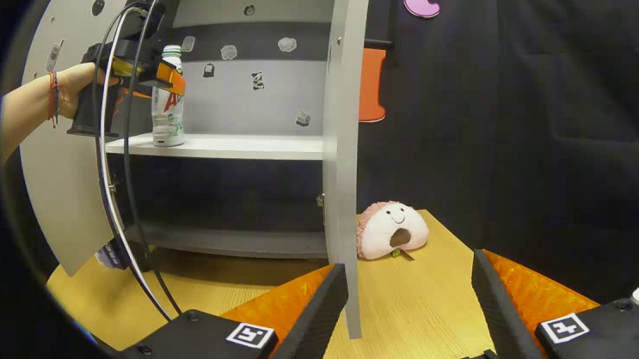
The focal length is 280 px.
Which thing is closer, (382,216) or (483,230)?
(382,216)

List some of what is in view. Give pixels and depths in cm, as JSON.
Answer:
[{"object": "wooden table", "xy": [401, 345], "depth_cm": 40.7}, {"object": "pink plush toy", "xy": [390, 229], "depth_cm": 69.0}]

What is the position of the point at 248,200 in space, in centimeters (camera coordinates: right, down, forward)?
(-21.5, 7.4, 80.4)

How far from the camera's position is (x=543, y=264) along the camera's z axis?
0.81 meters

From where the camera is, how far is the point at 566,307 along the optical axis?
6.2 cm

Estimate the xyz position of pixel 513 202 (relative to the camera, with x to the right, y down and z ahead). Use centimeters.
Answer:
(78.7, 13.5, 93.1)

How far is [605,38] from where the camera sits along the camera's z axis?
0.41 metres

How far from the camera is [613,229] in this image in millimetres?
520

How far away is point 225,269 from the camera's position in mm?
668

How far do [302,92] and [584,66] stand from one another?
0.97 metres

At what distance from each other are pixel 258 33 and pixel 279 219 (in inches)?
22.18

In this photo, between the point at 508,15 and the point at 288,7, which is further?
the point at 508,15

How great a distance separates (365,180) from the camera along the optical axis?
985 mm

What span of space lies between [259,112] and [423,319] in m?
0.68

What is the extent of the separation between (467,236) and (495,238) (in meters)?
0.14

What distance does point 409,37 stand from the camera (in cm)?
84.3

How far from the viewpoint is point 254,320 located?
0.10m
